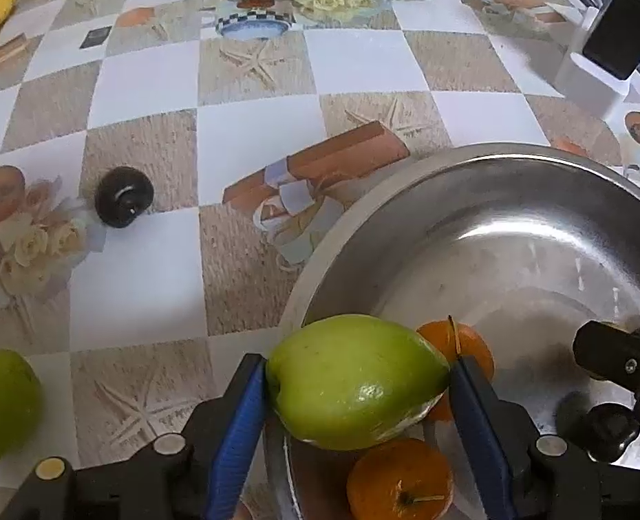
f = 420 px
Between pixel (123, 35) and pixel (73, 302), the lens is nearest to pixel (73, 302).
The depth at pixel (65, 8) is 10 inches.
Pixel (442, 159) and pixel (65, 8) sit about 13 inches from each other.
The vector from pixel (22, 265) to pixel (109, 149) has a length of 3 inches.
